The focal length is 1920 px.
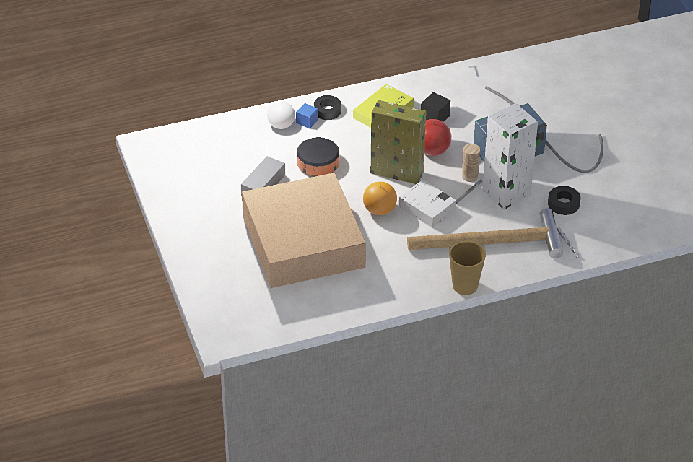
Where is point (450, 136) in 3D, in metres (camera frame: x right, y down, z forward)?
(0.205, -0.187, 3.803)

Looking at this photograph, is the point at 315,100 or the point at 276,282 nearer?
the point at 276,282

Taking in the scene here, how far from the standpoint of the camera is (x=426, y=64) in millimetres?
5323

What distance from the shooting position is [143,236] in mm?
4836

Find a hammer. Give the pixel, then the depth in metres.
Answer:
[497, 237], 3.638 metres

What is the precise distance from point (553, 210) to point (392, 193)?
0.317m

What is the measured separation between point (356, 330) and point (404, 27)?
2.346 meters

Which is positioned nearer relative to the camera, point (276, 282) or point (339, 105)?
point (276, 282)

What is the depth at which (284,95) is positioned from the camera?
5.227 meters

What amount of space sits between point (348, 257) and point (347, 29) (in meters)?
1.961

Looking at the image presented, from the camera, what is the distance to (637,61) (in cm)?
404.6

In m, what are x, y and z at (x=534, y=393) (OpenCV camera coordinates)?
(0.341, 0.296, 3.482)

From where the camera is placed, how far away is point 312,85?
5.257 meters

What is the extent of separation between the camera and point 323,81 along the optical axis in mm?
5271

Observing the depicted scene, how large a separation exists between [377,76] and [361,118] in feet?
4.620

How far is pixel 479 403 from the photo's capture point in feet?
11.314

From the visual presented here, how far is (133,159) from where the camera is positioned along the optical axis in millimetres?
3821

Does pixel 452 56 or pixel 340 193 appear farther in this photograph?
pixel 452 56
